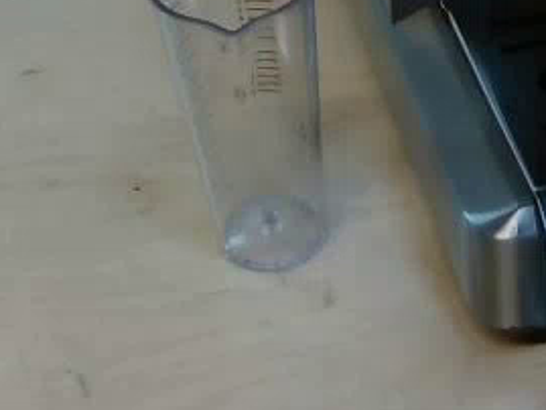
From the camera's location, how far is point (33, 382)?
429mm

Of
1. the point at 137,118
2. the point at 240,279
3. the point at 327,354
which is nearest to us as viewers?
the point at 327,354

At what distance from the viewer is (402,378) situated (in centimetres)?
41.2

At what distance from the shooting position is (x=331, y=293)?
444 mm

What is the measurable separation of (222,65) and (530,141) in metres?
0.105

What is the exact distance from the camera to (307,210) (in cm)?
44.6

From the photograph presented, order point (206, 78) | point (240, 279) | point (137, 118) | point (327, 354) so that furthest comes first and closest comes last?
point (137, 118), point (240, 279), point (327, 354), point (206, 78)

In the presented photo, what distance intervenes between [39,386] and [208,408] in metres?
0.059

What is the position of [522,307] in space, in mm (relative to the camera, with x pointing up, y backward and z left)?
(-34, -399, -82)

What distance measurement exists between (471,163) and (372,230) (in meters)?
0.068

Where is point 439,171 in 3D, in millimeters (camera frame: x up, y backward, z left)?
(12, -418, -56)

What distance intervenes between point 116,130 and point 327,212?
108 mm

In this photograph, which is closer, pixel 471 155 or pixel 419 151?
pixel 471 155

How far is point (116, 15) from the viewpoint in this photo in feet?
1.921

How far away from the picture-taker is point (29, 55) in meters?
0.569

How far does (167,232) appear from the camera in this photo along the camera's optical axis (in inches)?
18.76

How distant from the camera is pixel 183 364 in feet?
1.402

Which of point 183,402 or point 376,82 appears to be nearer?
point 183,402

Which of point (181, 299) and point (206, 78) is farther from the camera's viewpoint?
point (181, 299)

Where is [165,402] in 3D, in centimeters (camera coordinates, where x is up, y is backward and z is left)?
(-6.6, -41.6, 3.6)

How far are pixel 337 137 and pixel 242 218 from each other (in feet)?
0.275

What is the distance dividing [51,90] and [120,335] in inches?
5.86

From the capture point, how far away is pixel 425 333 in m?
0.425
